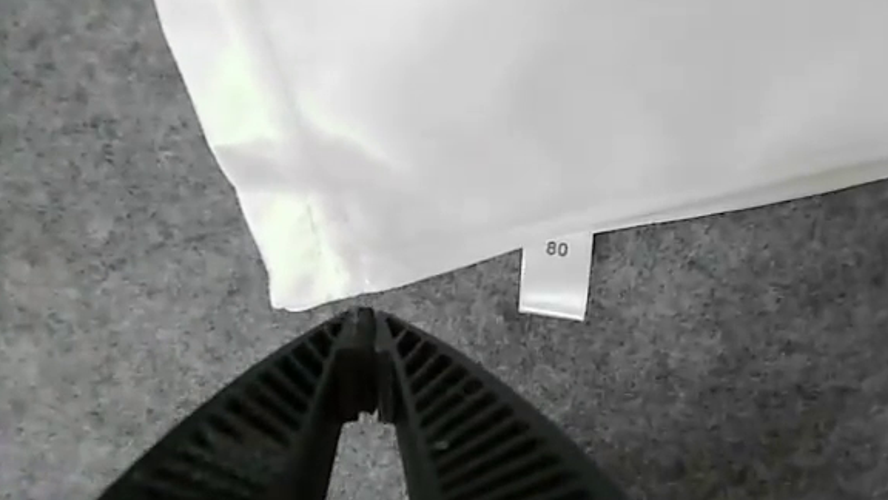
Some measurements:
### From this photo, how wide is the small label? Measure in millimeters.
15

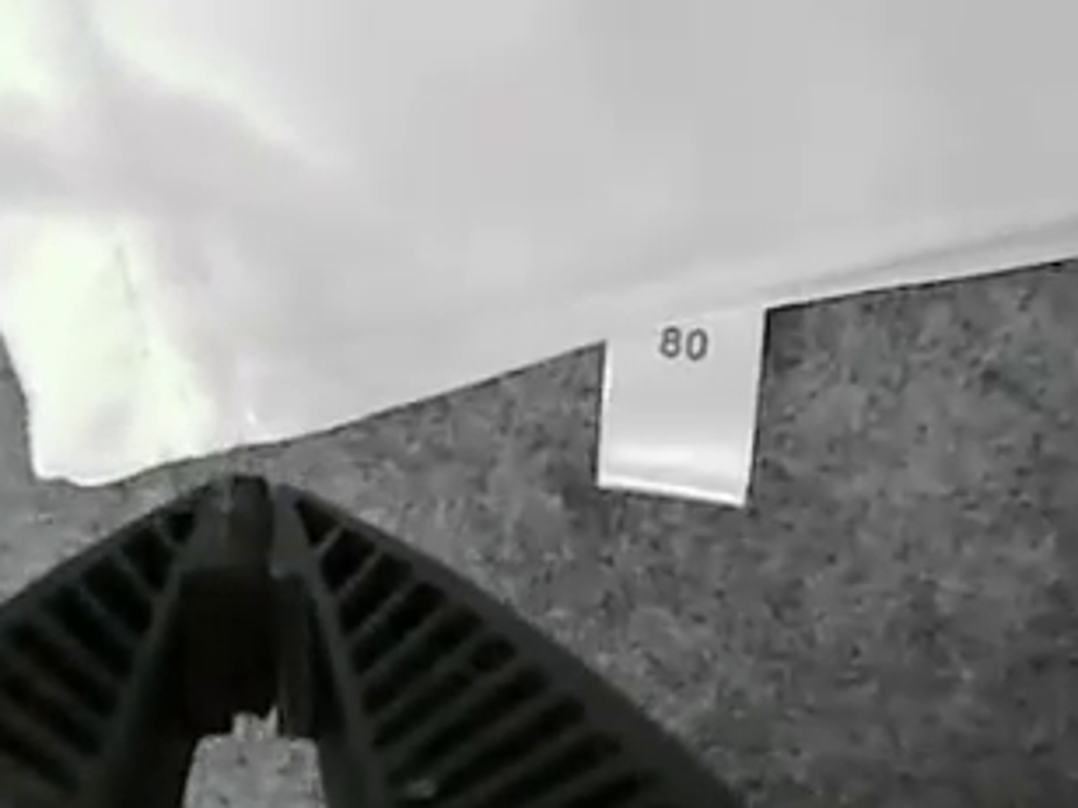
### From this photo, how wide is the small size label? Measure in millimeters.
15

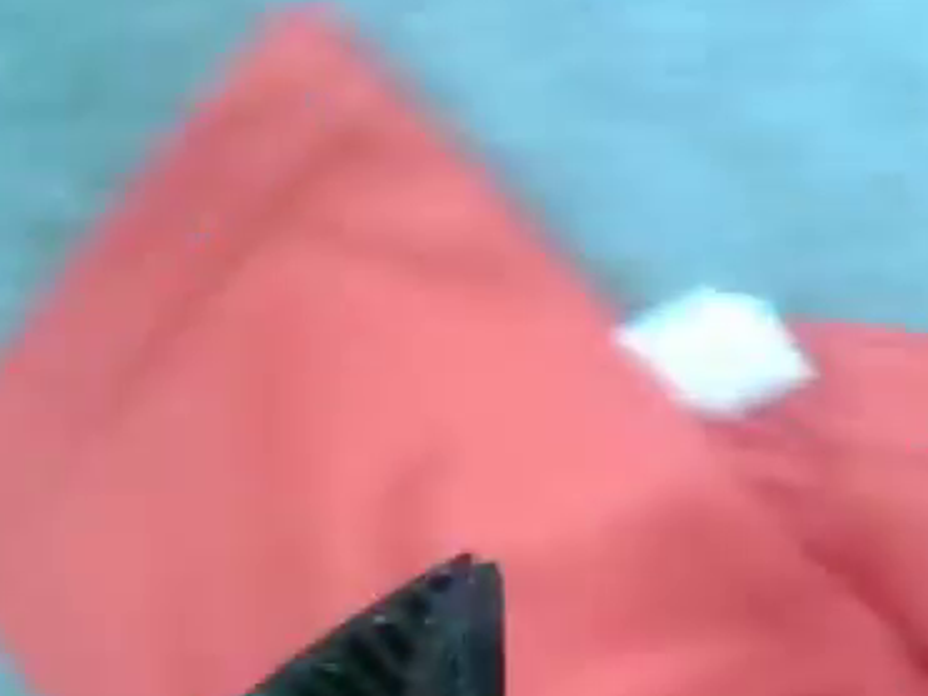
### From this photo, how wide is the white label? Measure in millimeters.
21

